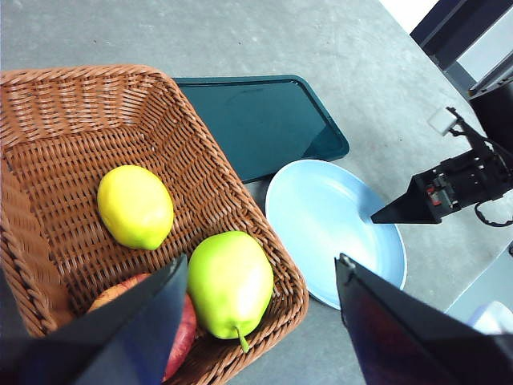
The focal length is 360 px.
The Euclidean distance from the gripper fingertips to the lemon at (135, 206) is 0.19 metres.
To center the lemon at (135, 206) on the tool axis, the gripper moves 0.10 metres left and 0.04 metres down.
